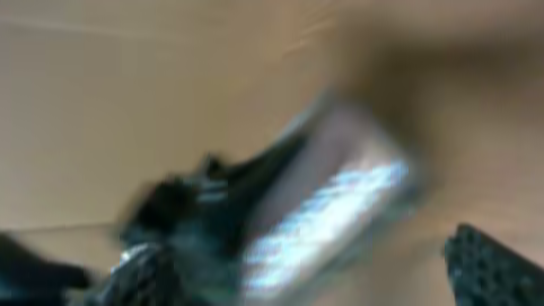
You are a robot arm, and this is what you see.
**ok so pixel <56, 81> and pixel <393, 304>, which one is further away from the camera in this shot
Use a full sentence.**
Out of pixel <56, 81> and pixel <393, 304>, the one further from the camera is pixel <56, 81>.

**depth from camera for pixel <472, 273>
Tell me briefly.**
Along the camera's viewing axis, pixel <472, 273> is 75 mm out.

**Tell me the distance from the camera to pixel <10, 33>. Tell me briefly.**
Pixel <10, 33> has a depth from the camera of 662 mm.

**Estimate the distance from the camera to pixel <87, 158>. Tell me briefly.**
Pixel <87, 158> sits 688 mm from the camera.

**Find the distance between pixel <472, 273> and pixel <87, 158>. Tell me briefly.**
distance from pixel <472, 273> to pixel <87, 158> is roughly 719 mm

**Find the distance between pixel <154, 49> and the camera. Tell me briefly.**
Judging by eye, pixel <154, 49> is 726 mm from the camera.

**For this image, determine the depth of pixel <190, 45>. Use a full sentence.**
From the viewpoint of this photo, pixel <190, 45> is 746 mm away.

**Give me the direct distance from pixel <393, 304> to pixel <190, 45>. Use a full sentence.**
A straight line from pixel <393, 304> to pixel <190, 45> would be 611 mm long.

